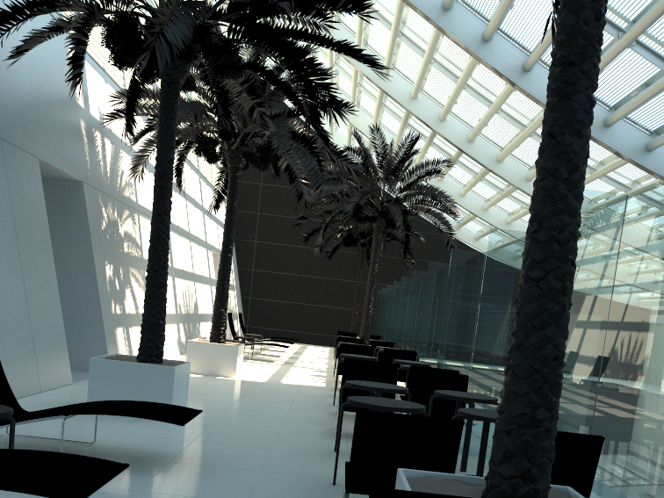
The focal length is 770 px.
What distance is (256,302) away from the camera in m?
34.1

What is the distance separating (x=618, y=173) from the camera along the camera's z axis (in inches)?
738

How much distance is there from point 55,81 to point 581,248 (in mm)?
9706

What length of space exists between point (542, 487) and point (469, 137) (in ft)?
61.0

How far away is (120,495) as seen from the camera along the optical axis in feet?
17.4

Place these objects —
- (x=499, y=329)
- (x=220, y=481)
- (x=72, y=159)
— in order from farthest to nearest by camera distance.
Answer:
1. (x=72, y=159)
2. (x=499, y=329)
3. (x=220, y=481)

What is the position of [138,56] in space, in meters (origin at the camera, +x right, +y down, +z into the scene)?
(-2.21, -2.13, 9.40)

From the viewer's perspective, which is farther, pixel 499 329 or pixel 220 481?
pixel 499 329

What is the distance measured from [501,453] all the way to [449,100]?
1716 centimetres

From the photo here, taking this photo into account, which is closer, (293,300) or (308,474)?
(308,474)

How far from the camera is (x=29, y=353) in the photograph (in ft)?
32.6

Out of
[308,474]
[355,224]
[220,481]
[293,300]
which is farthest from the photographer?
[293,300]

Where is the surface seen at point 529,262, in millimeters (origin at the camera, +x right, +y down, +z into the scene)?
(971, 67, 3827)

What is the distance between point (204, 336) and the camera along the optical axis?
23.3 meters

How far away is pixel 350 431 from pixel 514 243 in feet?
10.0

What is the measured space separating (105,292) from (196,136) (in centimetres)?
401

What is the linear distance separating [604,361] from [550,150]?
2748mm

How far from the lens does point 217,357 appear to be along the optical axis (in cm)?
1493

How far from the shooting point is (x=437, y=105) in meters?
22.0

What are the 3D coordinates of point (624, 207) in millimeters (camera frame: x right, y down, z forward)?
(2288, -312, 6168)

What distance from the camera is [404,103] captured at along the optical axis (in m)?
21.9

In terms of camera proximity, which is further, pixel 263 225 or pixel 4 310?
pixel 263 225

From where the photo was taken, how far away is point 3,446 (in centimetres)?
653
